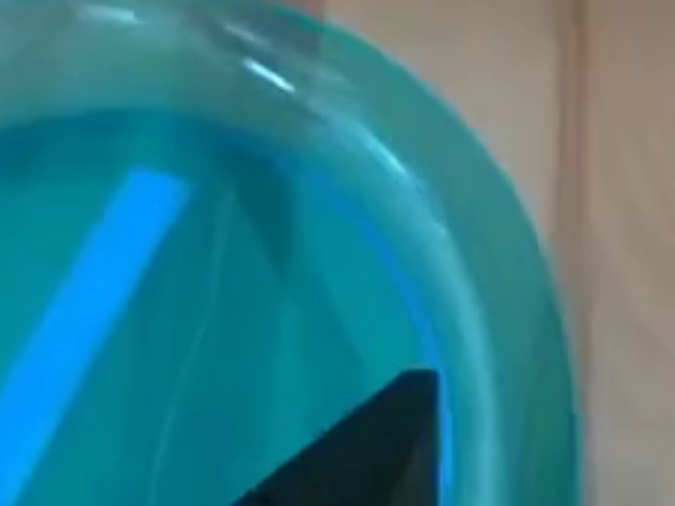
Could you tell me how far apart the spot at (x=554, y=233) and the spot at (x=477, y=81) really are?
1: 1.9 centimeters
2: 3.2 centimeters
2
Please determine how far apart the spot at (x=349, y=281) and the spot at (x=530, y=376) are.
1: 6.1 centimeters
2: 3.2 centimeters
2
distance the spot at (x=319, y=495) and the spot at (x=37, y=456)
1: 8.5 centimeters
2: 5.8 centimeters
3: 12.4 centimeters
1
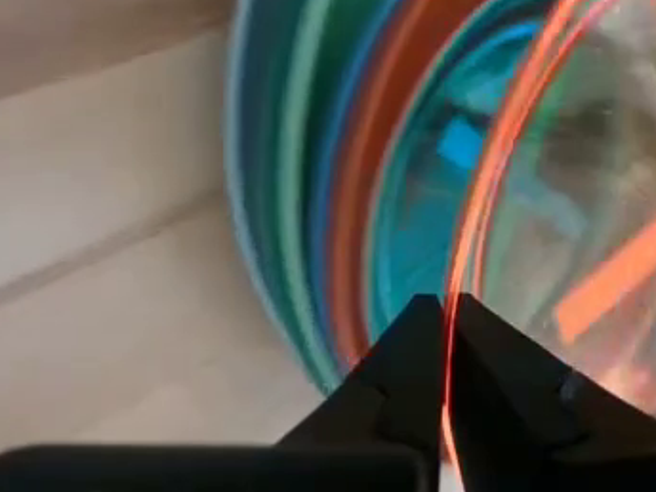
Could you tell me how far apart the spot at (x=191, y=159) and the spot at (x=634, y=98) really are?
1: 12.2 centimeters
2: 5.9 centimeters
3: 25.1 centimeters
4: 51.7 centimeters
1
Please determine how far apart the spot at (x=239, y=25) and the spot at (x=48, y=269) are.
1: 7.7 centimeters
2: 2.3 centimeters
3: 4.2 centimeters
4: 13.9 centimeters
1
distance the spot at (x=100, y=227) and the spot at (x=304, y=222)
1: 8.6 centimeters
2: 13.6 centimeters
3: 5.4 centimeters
3
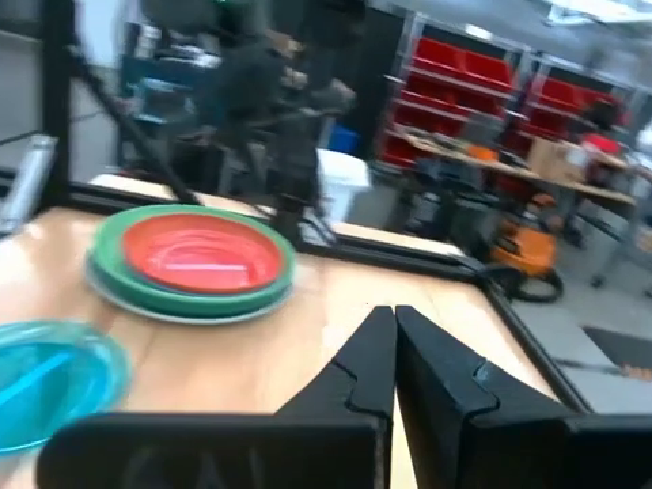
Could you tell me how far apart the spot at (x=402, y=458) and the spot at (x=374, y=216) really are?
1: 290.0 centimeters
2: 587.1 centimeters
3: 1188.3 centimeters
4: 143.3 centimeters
1
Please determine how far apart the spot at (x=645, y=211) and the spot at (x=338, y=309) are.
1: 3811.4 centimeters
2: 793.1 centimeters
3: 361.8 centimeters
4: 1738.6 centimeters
3
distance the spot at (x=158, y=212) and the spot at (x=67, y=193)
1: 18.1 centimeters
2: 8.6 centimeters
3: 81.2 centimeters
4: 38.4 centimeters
1
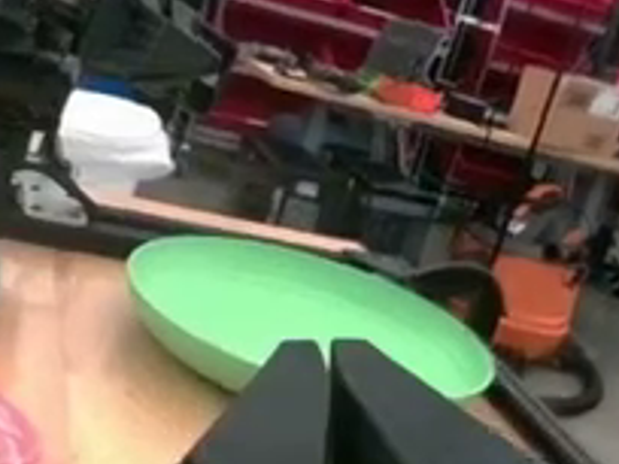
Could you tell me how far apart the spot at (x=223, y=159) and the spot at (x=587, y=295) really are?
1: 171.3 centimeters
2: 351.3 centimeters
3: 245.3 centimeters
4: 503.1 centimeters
1
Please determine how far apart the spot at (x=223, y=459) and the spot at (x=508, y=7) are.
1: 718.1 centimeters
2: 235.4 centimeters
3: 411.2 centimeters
3
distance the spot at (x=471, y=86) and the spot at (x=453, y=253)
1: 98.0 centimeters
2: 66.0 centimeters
1
